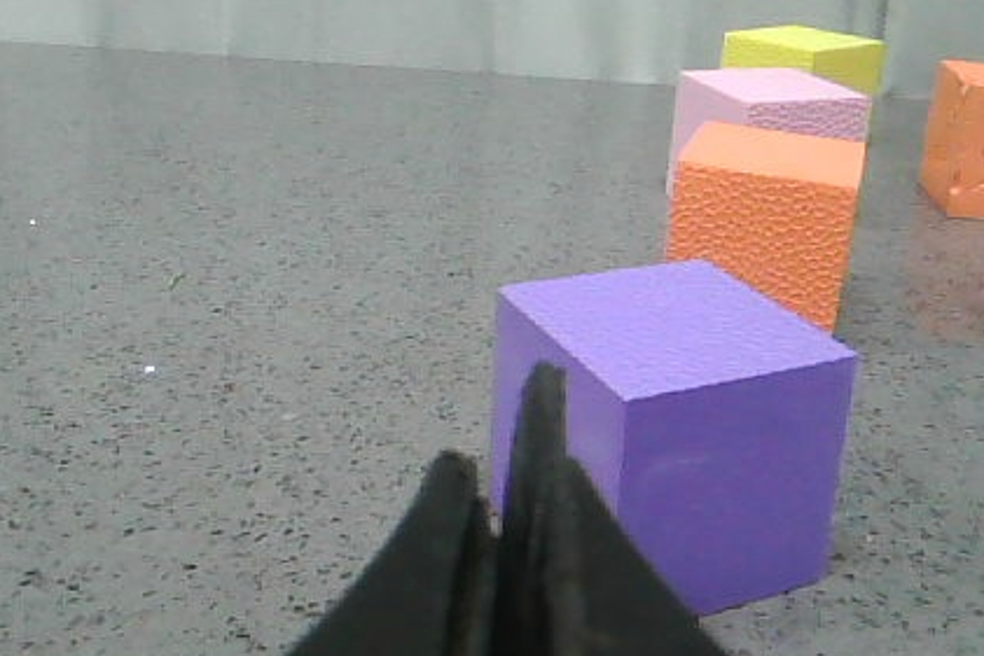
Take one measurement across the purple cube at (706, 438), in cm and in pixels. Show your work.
Actual span ≈ 8.2 cm
Endpoints: (495, 408), (840, 457)
Apparent span = sqrt((840 - 495)^2 + (457 - 408)^2) = 348 px
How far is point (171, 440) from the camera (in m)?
0.311
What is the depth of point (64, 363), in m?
0.349
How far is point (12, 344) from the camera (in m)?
0.358
